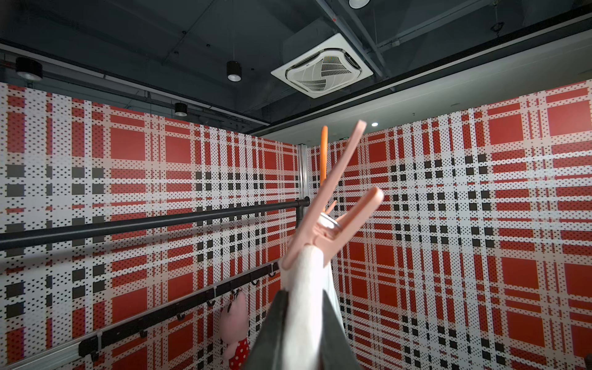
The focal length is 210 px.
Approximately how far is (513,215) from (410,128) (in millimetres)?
371

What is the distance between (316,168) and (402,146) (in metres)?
0.383

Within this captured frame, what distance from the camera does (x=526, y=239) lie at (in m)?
0.564

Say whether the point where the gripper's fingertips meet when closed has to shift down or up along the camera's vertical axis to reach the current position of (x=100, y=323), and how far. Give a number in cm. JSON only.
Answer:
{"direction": "down", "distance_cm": 24.3}

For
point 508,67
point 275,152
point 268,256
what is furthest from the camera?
point 508,67

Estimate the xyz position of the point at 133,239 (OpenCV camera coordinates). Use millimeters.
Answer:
(-411, 131, 513)

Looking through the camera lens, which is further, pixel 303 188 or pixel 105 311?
pixel 303 188

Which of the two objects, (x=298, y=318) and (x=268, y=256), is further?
(x=268, y=256)

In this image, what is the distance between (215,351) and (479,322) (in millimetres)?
827

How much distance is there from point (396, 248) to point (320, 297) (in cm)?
80.3

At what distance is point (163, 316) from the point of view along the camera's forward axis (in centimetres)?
52.4

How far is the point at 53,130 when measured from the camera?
0.422m

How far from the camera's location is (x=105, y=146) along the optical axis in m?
0.482

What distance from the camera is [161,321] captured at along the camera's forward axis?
0.519 m

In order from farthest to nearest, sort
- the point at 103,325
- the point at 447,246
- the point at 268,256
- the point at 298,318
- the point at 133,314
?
the point at 268,256, the point at 447,246, the point at 133,314, the point at 103,325, the point at 298,318

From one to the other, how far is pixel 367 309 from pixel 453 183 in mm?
556

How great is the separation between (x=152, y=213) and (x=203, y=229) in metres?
0.148

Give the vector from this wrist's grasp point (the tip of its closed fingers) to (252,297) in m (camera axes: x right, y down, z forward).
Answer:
(-0.177, 0.357, 0.693)

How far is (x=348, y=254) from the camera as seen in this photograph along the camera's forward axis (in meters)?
0.901

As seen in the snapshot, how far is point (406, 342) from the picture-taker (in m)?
0.756

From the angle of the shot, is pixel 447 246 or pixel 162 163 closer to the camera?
pixel 162 163

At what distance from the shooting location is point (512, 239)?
1.906ft

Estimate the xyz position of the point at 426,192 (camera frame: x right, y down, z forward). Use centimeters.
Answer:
(43.7, 3.1, 71.2)

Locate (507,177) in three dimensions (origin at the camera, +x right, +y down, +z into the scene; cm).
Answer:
(59.0, -1.4, 58.7)

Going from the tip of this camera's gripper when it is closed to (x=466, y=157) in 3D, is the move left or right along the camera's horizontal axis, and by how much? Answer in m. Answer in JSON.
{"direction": "right", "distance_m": 0.518}

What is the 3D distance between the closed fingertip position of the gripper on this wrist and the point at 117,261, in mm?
594

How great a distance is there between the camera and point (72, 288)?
1.421 ft
